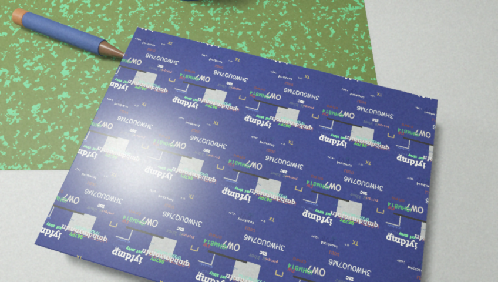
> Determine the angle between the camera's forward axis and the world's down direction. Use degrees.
20
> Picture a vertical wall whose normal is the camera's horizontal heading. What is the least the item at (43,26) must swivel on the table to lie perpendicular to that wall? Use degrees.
69
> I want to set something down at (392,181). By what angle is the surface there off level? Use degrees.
0
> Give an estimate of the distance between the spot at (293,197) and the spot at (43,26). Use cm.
28
